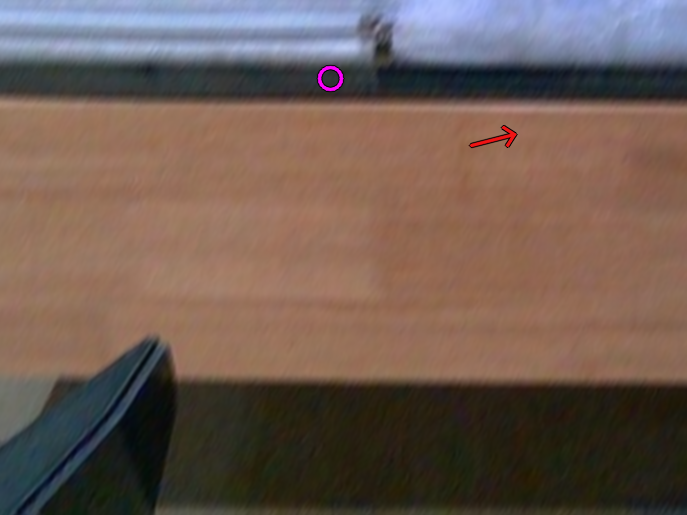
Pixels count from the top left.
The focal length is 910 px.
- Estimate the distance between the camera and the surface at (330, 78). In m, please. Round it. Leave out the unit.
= 0.41
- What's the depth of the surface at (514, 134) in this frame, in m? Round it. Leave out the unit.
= 0.41
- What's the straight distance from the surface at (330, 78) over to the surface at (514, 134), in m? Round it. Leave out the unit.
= 0.09
